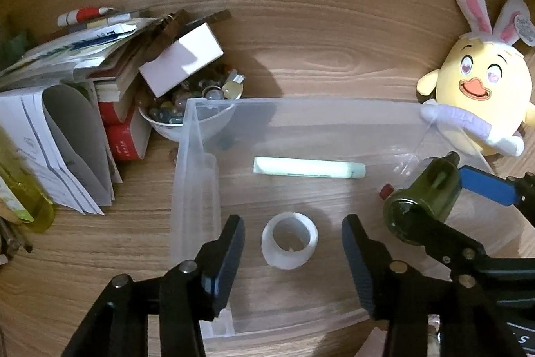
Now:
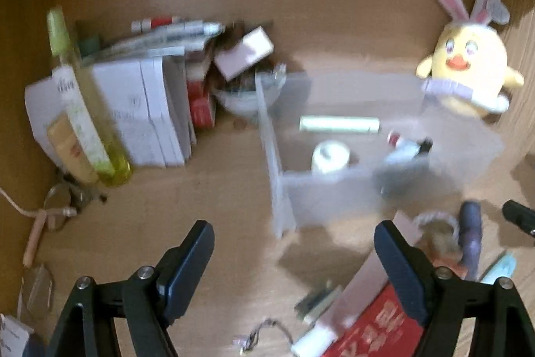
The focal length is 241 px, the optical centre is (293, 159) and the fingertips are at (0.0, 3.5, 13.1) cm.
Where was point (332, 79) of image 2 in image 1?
[303, 104]
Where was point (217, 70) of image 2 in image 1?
[145, 83]
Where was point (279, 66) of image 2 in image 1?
[235, 76]
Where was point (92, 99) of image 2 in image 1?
out of view
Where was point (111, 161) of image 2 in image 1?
[26, 208]
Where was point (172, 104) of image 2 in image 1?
[69, 146]
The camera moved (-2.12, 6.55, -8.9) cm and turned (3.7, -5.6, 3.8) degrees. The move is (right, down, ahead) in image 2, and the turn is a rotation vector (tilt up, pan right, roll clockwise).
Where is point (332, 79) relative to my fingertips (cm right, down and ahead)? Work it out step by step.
Match in image 1: (303, 104)
Lens distortion: too large to triangulate
Depth by eye: about 28.1 cm
Right of the camera: about 4.7 cm
Down from the camera: about -9.9 cm
From the fingertips = (right, down, depth) - fingertips = (4.7, -9.9, 28.1) - (0.0, 3.5, 13.1) = (4.7, -13.4, 15.0) cm
Would closing now pinch that exact spot? no
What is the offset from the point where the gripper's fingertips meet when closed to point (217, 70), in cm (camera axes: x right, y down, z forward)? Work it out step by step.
Match in image 1: (145, 83)
Lens distortion: too large to triangulate
Depth by eye: about 29.2 cm
Right of the camera: about -10.1 cm
Down from the camera: about -11.9 cm
From the fingertips = (right, down, depth) - fingertips = (-10.1, -11.9, 29.2) - (0.0, 3.5, 13.1) = (-10.1, -15.4, 16.1) cm
Would closing now pinch that exact spot? no
